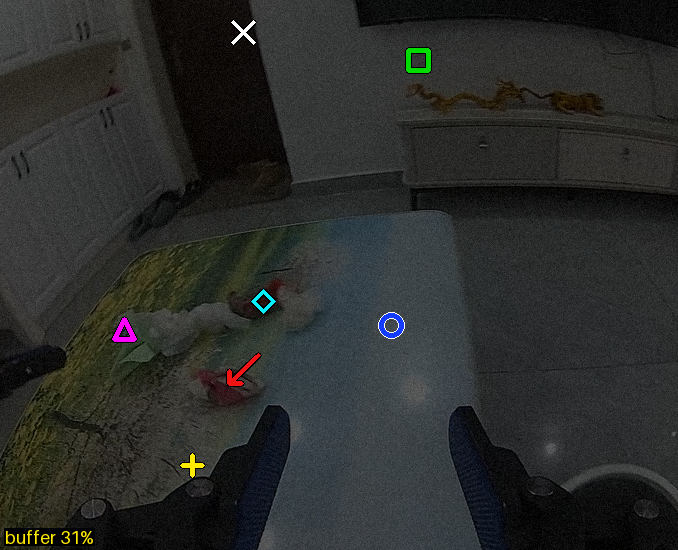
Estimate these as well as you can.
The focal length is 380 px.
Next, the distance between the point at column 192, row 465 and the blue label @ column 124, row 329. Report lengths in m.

0.21

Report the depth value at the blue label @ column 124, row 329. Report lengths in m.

0.40

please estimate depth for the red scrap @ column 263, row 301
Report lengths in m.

0.42

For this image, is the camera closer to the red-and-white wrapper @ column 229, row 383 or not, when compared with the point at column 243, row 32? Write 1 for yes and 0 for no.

1

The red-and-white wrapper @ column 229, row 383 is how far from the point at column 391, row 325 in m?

0.17

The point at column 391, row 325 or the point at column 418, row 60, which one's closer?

point at column 391, row 325

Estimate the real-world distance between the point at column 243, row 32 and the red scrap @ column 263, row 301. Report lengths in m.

2.35

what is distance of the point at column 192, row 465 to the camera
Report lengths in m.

0.28

